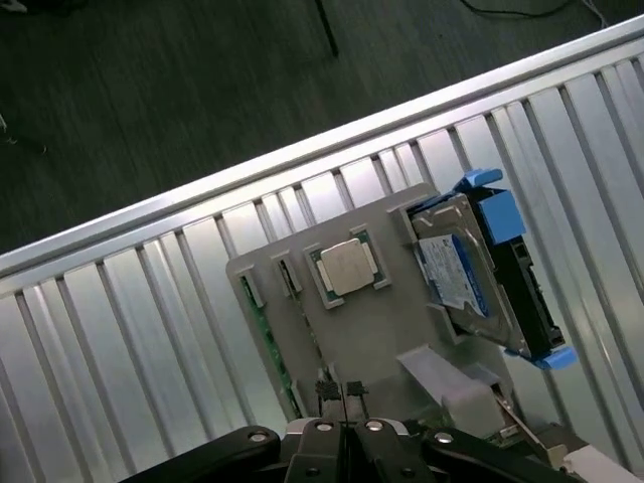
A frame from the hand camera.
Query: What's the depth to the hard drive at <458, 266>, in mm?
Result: 273
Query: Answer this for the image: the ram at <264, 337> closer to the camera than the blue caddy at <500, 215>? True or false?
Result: false
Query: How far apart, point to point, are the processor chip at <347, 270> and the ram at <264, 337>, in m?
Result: 0.093
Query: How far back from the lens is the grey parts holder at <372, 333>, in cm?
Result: 36.6
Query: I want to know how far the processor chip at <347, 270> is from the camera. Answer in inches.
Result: 14.0
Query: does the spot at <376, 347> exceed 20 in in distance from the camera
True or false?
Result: false
